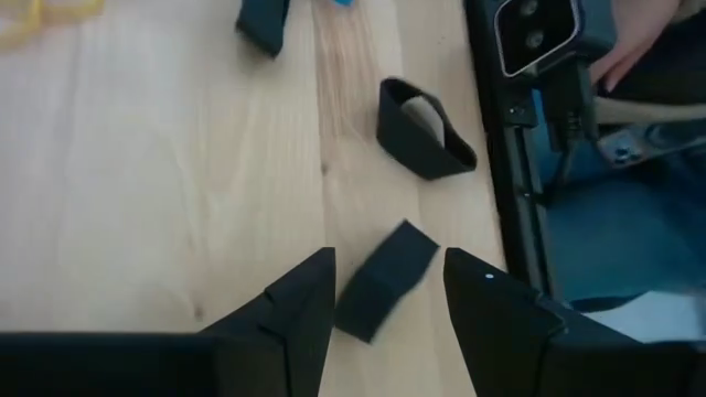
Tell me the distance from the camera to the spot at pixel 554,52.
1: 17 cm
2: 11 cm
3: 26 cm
1
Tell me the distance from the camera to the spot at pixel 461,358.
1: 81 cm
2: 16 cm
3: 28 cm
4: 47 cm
2
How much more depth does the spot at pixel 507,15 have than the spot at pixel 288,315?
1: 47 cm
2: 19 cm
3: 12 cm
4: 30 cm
3
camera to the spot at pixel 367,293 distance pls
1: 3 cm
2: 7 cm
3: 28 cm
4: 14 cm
4
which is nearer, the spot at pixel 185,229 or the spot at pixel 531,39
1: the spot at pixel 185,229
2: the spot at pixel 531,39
1
